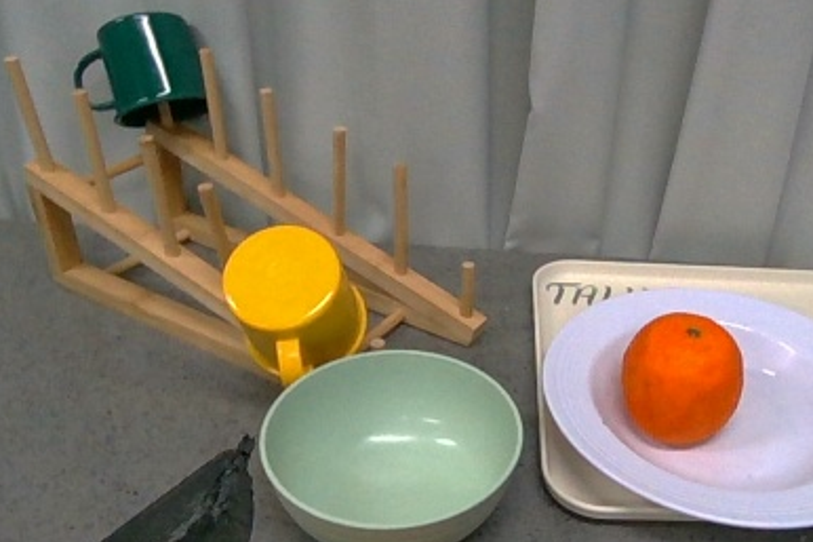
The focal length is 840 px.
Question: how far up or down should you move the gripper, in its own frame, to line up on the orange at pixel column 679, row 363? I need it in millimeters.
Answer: Down 195 mm

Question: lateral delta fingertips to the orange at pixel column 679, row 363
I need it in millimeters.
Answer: Right 84 mm

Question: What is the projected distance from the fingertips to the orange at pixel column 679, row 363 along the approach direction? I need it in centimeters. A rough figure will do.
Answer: 33 cm

